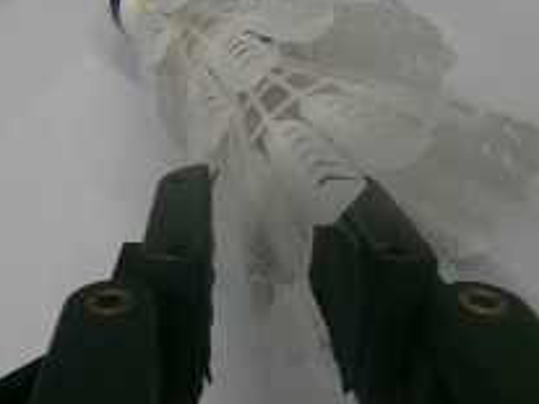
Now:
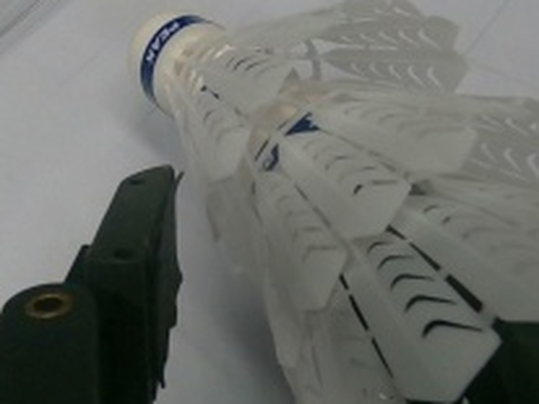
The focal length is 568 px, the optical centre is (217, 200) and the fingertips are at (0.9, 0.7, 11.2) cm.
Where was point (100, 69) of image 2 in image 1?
[83, 10]
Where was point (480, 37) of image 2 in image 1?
out of view
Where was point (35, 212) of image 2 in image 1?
[30, 135]
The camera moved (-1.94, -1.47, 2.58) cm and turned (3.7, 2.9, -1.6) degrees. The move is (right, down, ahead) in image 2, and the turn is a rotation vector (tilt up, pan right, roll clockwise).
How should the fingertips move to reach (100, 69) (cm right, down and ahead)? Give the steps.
Match in image 1: (83, 10)
Lens distortion: small
With the camera's turn undone = (83, 10) rotated by (-3.7, -2.9, 1.6) degrees = (60, 44)
Parallax in x = 60 - 100 = -40 px
Pixels from centre = 60 - 217 = -157 px
Depth = (focal length × move right - pixels from centre × move ahead) / parallax = (568 × (-1.94) - (-157) × 2.58) / (-40) = (-1101.92 - (-405.06)) / (-40) = -696.86 / (-40) = 17.4 cm
Right of the camera = (x - centre x) × depth / focal length = (100 - 217) × 17.4 / 568 = -3.6 cm
Down from the camera = (y - centre y) × depth / focal length = (69 - 200) × 17.4 / 568 = -4.0 cm
Offset = (right, down, depth) - fingertips = (-3.6, -4.0, 17.4) - (0.9, 0.7, 11.2) = (-4.5, -4.7, 6.2) cm
Between the fingers? no
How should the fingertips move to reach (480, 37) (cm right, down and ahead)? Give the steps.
Match in image 1: out of view, so can't triangulate
Depth ≈ 15.7 cm
Right of the camera = (x - centre x) × depth / focal length = (480 - 217) × 15.7 / 568 = 7.3 cm
Down from the camera = (y - centre y) × depth / focal length = (37 - 200) × 15.7 / 568 = -4.5 cm
Offset = (right, down, depth) - fingertips = (7.3, -4.5, 15.7) - (0.9, 0.7, 11.2) = (6.4, -5.2, 4.5) cm
Between the fingers? no
